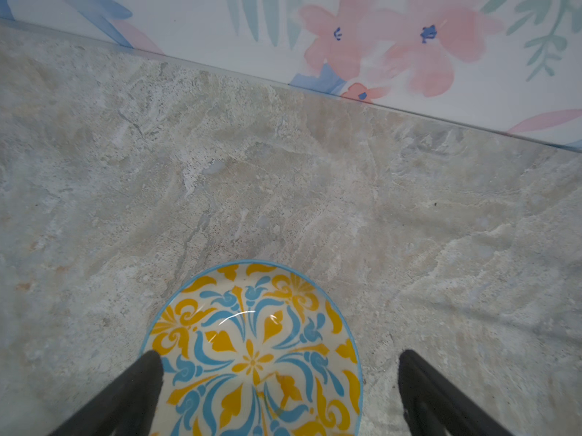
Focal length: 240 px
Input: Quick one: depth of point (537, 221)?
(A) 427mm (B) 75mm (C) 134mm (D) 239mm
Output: D
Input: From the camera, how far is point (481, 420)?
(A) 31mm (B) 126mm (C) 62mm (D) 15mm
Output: C
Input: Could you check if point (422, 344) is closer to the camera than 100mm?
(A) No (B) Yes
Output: A
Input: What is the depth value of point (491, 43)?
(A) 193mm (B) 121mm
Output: A
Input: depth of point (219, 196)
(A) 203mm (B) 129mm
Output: A
